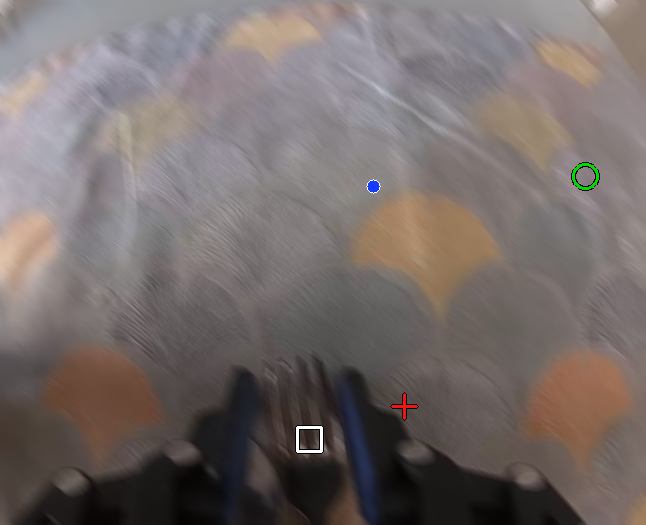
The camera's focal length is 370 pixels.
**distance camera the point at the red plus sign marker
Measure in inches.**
About 4.8 inches

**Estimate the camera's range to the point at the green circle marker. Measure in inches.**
About 6.1 inches

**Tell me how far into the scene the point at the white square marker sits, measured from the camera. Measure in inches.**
About 4.5 inches

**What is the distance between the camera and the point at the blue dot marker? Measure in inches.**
About 6.0 inches

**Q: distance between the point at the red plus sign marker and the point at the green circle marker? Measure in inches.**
About 5.8 inches

